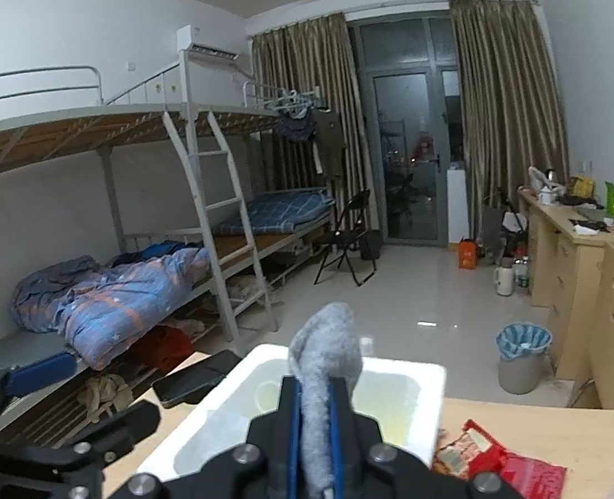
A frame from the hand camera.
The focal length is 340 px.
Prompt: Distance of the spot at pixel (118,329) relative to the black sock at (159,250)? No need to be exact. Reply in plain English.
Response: This photo doesn't show any black sock.

Prompt: Does the red snack packet at (512,468) or the spot at pixel (426,61) sit farther from the camera? Reply in plain English.
Response: Comparing the spot at pixel (426,61) and the red snack packet at (512,468), the more distant object is the spot at pixel (426,61).

